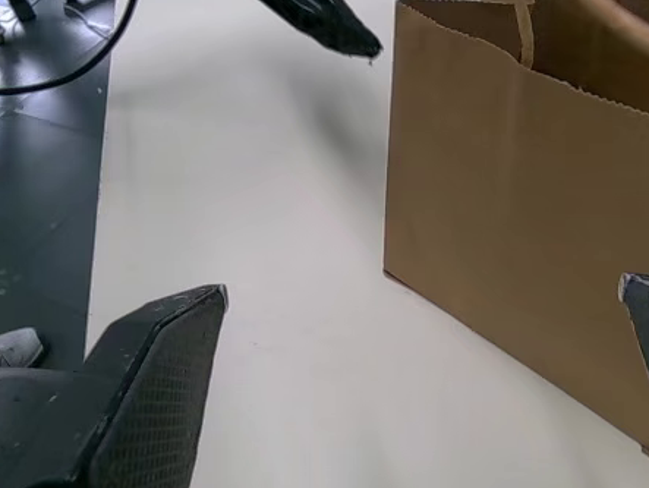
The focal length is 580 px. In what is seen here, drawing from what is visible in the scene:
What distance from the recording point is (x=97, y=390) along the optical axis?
0.07 metres

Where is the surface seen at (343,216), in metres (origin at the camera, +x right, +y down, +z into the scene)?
(0.011, -0.016, 0.331)

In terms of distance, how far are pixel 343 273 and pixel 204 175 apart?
0.395 ft

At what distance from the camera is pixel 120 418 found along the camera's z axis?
0.06m

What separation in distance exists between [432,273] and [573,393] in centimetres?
8.2

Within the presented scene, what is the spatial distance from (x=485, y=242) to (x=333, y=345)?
9.4 centimetres

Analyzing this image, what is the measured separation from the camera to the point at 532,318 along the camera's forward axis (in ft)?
0.78

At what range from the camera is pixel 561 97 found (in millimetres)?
167

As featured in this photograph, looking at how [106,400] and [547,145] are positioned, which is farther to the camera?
[547,145]

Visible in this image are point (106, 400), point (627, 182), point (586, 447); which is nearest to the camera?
point (106, 400)

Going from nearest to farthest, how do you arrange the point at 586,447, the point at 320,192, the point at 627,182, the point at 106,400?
the point at 106,400, the point at 627,182, the point at 586,447, the point at 320,192

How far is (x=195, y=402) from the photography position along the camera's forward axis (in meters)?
0.09

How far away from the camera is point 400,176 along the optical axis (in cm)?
24.9

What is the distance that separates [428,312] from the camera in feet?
0.93

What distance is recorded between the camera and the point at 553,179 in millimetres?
187

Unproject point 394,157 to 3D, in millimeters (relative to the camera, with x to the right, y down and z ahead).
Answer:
(30, -37, 245)

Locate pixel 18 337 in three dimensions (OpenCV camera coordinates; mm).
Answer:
(-554, 170, 1091)

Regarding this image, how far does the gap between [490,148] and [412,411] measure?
0.12 meters

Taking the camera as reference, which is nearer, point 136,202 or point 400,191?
point 400,191

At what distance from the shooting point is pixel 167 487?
76 millimetres

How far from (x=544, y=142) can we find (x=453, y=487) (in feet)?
0.47

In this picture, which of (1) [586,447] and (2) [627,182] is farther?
(1) [586,447]

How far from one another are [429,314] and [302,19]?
152 mm
